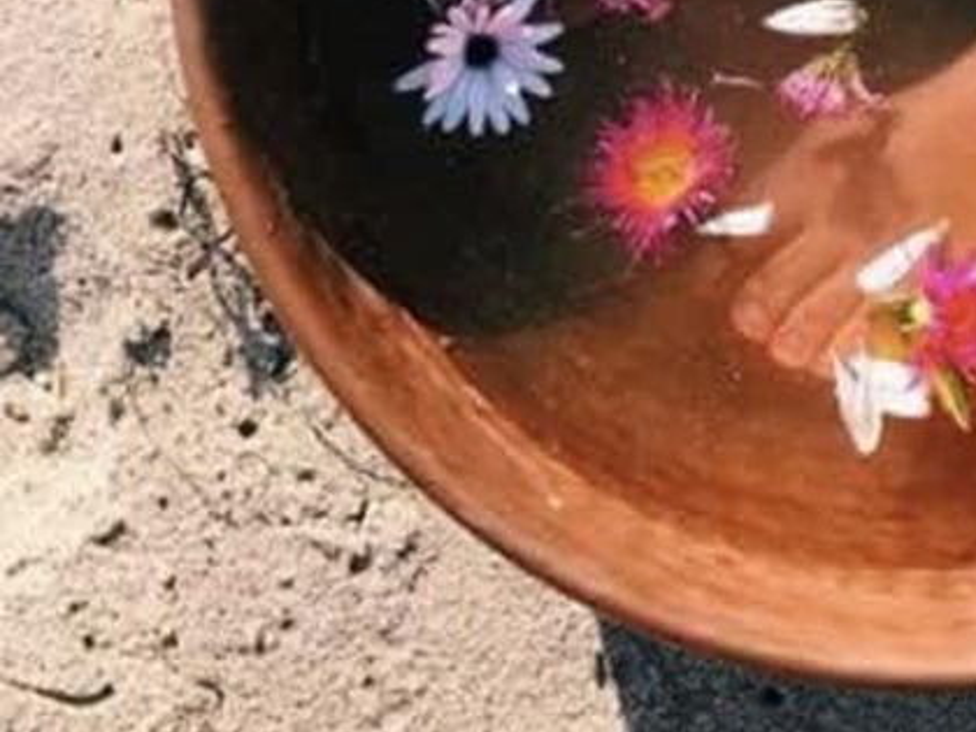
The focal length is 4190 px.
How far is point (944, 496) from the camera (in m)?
1.430
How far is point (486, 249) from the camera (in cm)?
144.5
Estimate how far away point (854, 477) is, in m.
1.435
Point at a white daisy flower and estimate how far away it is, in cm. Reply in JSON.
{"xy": [482, 45], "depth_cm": 145.6}
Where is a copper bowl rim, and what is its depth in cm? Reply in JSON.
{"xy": [328, 340], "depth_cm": 126.9}
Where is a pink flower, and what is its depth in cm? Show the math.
Location: (658, 168)
Endpoints: (623, 240), (695, 94)
Apparent size = √((695 - 623)² + (240 - 94)²) = 163 px
Actual size ≈ 5.7 cm
Distance = focal length × actual size / apparent size = 4190 × 5.7 / 163 = 146.5 cm
